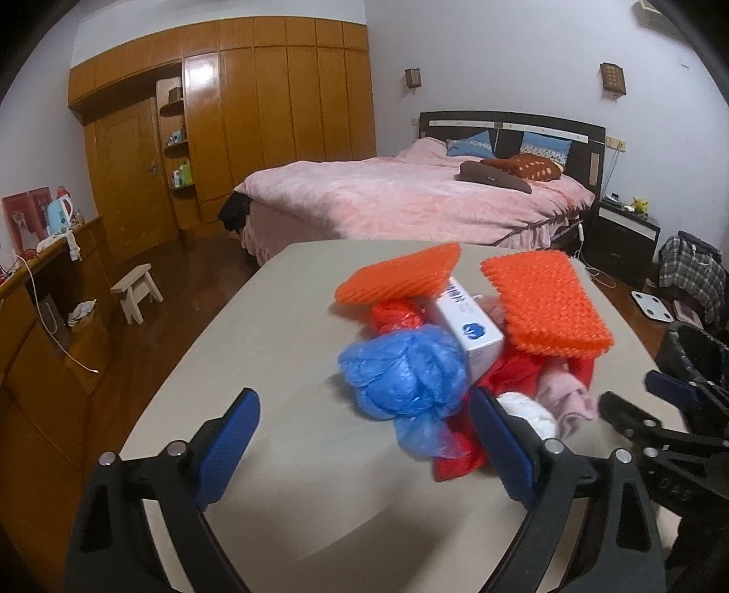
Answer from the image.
So how far away from us is pixel <310, 82> in this picture?
about 232 cm

how far away is pixel <285, 137> from the camera in this shot
about 253 cm

Depth-wise, the grey table seen at <283, 346> or pixel <298, 156>: which comes first?
the grey table seen at <283, 346>

farther from camera: pixel <458, 395> or pixel <191, 486>?
pixel <458, 395>

What's the camera's distance to pixel <416, 526>?
about 13 cm

I'd like the distance from the camera to pixel <468, 335>.
about 19 cm

